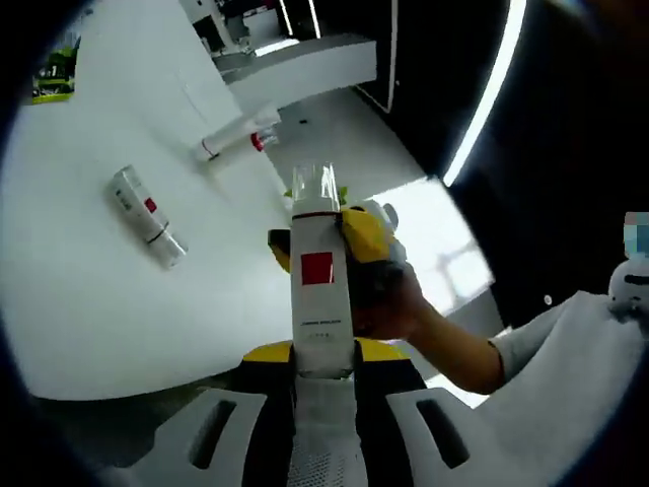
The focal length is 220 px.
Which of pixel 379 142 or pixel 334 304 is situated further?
pixel 379 142

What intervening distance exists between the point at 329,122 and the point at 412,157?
1409 millimetres

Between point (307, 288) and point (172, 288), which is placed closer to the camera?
point (307, 288)

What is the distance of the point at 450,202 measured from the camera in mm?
2554

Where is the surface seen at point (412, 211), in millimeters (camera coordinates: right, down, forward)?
(1061, -407, 2546)

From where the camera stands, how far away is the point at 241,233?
0.46 meters

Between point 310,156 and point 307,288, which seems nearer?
point 307,288

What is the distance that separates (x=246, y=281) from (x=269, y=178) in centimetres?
87.0

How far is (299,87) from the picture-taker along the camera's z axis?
7.789 feet

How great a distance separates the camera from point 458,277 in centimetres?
228.5

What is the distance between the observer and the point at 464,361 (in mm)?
225

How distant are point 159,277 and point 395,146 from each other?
3.31 metres

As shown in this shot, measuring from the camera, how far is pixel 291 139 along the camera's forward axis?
294.8 centimetres

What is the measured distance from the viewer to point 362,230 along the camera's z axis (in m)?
0.11

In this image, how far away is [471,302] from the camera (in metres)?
2.23

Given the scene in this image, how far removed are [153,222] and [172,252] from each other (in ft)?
0.13

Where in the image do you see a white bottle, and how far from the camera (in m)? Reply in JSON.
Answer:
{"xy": [321, 289], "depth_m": 0.105}

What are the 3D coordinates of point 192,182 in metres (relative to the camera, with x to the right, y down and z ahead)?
(-0.235, -0.107, 0.308)
